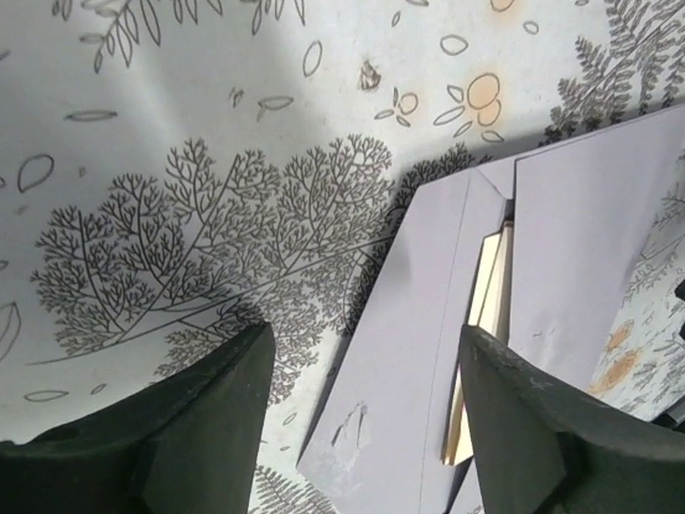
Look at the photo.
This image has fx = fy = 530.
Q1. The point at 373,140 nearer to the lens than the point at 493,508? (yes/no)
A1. no

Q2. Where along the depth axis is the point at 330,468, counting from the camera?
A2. 204 millimeters

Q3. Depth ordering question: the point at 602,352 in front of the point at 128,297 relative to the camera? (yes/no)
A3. no

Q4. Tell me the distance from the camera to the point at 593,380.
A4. 291 millimeters

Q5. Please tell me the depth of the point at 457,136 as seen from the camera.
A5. 148 millimeters

